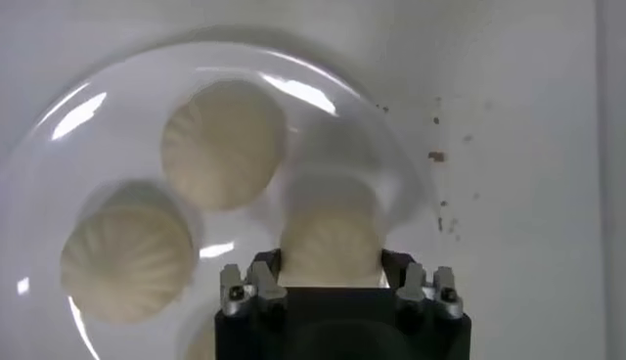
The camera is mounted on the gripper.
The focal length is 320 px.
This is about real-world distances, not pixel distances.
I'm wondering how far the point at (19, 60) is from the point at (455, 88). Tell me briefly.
Estimated: 357 mm.
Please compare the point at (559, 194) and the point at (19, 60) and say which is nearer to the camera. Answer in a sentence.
The point at (19, 60) is the nearer one.
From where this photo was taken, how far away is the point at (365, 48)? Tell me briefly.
Maybe 275 mm.
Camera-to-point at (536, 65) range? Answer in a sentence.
I'd estimate 290 mm.
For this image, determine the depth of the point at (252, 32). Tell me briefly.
273 mm, roughly.
